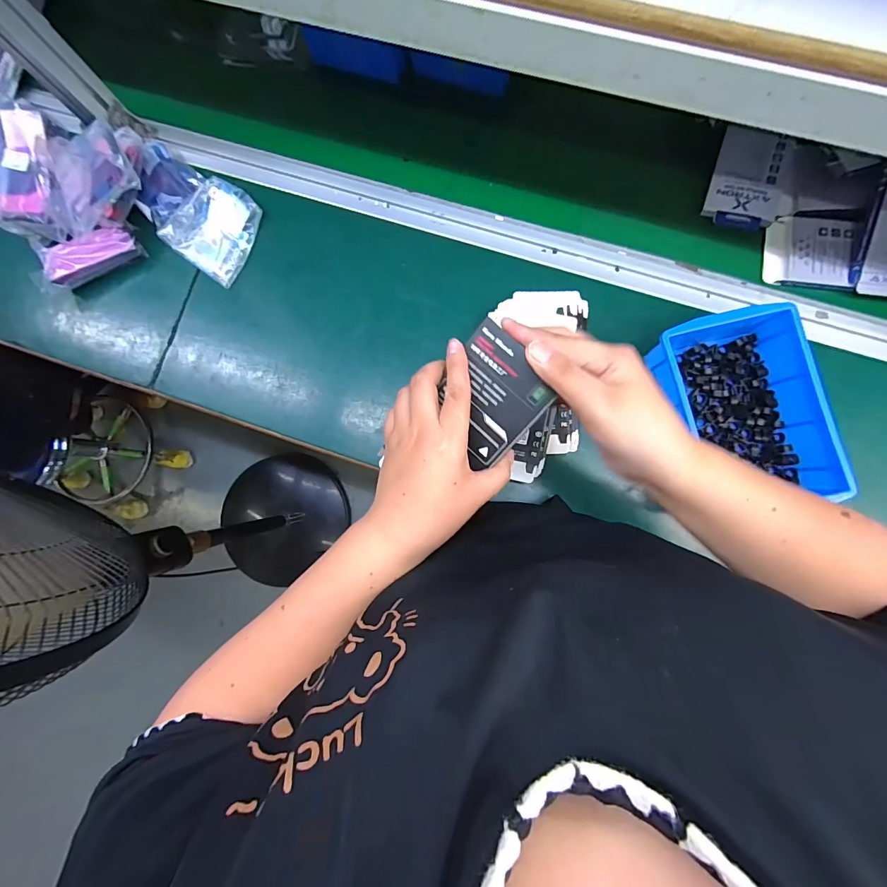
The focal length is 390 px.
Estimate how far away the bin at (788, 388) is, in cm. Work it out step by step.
Opposite edges: (769, 304), (836, 502)
Actual span: about 21.6 cm
Apparent span = sqrt((836 - 769)^2 + (502 - 304)^2) = 209 px
Depth = focal length * actual span / apparent span = 390 * 21.6 / 209 = 40.3 cm
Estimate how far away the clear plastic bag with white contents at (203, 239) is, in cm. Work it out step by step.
Opposite edges: (172, 214), (243, 268)
Actual span: about 11.0 cm
Apparent span = sqrt((243 - 172)^2 + (268 - 214)^2) = 89 px
Depth = focal length * actual span / apparent span = 390 * 11.0 / 89 = 48.2 cm
